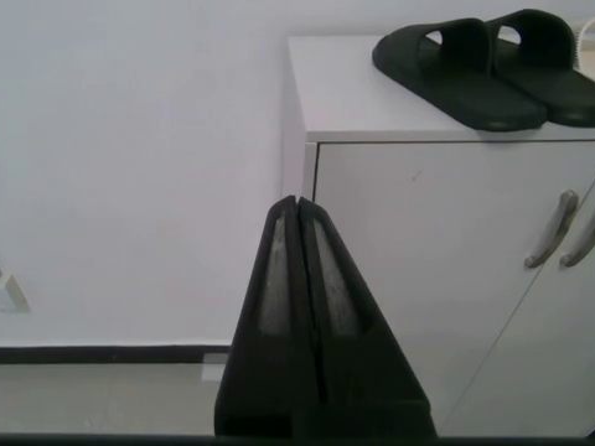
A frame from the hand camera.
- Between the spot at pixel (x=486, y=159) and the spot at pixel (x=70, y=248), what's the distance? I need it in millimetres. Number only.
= 627
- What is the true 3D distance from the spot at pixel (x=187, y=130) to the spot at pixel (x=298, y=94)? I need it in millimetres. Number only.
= 263
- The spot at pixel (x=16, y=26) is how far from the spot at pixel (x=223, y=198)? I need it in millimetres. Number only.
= 334
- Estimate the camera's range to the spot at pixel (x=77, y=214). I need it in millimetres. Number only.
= 606
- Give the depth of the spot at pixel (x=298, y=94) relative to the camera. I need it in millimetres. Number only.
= 328
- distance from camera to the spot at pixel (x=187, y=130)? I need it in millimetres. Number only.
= 542
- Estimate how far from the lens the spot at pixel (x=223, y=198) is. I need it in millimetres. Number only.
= 612
